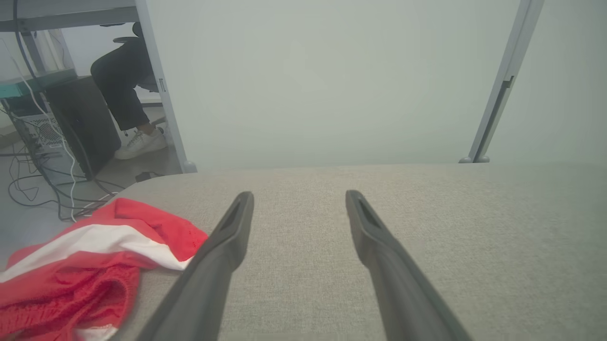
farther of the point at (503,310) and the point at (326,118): The point at (326,118)
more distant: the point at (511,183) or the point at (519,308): The point at (511,183)
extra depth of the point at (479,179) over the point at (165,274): 156 millimetres
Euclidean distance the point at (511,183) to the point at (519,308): 266 millimetres
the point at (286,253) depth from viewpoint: 265 millimetres
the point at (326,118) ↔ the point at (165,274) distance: 584 millimetres
